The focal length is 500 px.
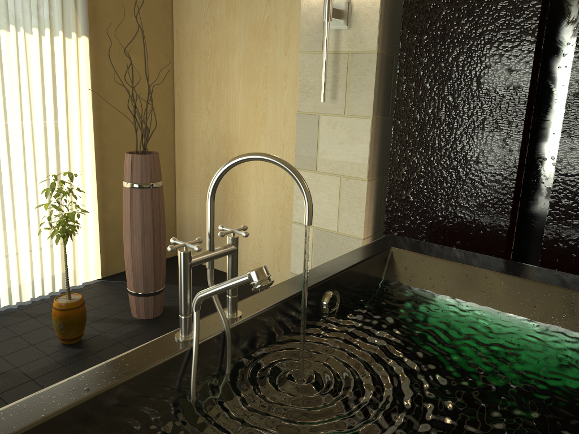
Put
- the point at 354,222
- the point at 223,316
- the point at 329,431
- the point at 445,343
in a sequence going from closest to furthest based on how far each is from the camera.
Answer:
the point at 329,431, the point at 223,316, the point at 445,343, the point at 354,222

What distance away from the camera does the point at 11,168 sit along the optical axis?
2.89 meters

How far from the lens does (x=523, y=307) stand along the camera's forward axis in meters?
1.70

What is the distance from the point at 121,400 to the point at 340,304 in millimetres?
867

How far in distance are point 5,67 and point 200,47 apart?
1261 mm

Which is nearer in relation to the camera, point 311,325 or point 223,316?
point 223,316

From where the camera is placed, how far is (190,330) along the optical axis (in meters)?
1.23

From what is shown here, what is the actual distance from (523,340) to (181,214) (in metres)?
2.91

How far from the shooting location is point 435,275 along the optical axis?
1.89 m

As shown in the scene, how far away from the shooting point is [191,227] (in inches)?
154

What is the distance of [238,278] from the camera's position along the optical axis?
113cm

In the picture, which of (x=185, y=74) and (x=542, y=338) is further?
(x=185, y=74)

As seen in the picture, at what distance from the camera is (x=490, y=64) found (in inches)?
82.6

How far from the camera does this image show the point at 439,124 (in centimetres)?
227

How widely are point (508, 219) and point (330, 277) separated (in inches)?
37.8

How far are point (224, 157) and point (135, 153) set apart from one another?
0.87 metres

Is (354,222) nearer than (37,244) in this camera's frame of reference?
Yes

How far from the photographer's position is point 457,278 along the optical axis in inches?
72.8

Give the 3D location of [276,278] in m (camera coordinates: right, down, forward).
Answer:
(-0.09, 0.48, 3.45)

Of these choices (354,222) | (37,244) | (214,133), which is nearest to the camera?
(354,222)

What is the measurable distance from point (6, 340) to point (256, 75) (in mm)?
2118

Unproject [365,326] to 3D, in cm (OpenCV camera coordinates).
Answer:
(24, 37, 158)

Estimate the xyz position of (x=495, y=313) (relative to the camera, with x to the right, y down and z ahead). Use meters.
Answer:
(0.70, 0.36, 1.71)
